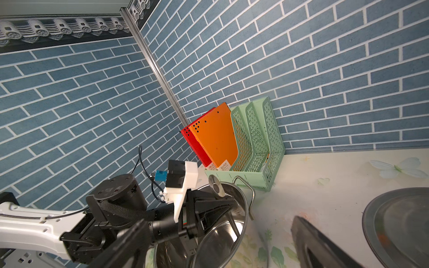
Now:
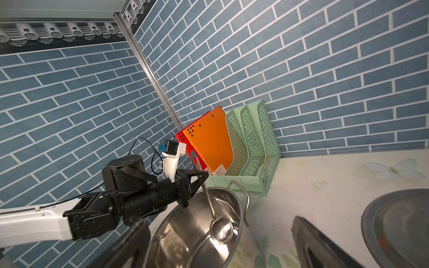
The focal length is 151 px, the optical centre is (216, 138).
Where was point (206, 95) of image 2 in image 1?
[211, 91]
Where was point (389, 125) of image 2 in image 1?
[395, 124]
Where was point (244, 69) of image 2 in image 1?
[250, 66]
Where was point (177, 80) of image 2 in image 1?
[183, 76]
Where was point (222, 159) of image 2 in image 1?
[227, 154]
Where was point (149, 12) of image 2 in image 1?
[155, 7]
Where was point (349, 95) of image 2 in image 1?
[355, 94]
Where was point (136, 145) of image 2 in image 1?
[143, 140]
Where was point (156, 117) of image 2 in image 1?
[161, 112]
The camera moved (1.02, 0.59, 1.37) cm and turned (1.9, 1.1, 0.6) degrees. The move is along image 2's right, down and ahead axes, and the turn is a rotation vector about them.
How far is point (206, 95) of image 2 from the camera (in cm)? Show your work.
In image 1: (211, 91)
Lens distortion: small
Without the rotation = (211, 91) rotated by (-1.9, -1.1, -0.6) degrees = (208, 96)
Parallax in x = 208 - 206 = 2 px, too small to triangulate
Depth by eye ~ 81.4 cm
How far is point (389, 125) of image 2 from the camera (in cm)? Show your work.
In image 1: (395, 124)
Lens distortion: small
Without the rotation = (395, 124) rotated by (-1.9, -1.1, -0.6) degrees = (388, 127)
Parallax in y = 127 - 125 = 2 px, too small to triangulate
Depth by eye ~ 47.0 cm
